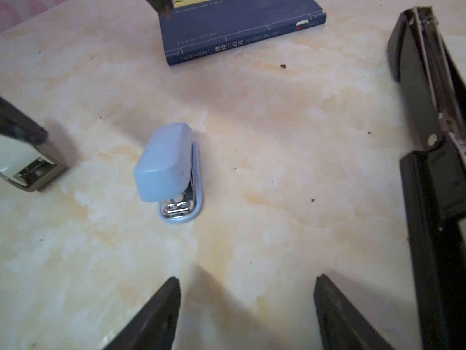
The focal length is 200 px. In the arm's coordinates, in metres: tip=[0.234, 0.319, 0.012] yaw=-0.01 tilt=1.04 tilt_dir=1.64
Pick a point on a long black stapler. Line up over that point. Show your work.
Long black stapler: at (440, 169)
Spot straight below the gripper: (245, 289)
Offset right in the picture ≈ 0.105 m
Offset up in the picture ≈ 0.049 m
Picture right, in the arm's axes = (cos(yaw), sin(yaw)) = (cos(-0.01), sin(-0.01)) = (1.000, -0.010)
Picture up, in the arm's axes = (-sin(yaw), cos(yaw)) = (0.010, 1.000)
Move = offset right × picture right + offset up × picture up = 0.105 × (1.000, -0.010) + 0.049 × (0.010, 1.000) = (0.105, 0.048) m
New position = tip + move = (0.234, 0.319) + (0.105, 0.048) = (0.339, 0.367) m
Length of the move = √(0.105² + 0.048²) = 0.115 m
Already lined up (within 0.02 m)? 0.115 ≥ 0.02, so no
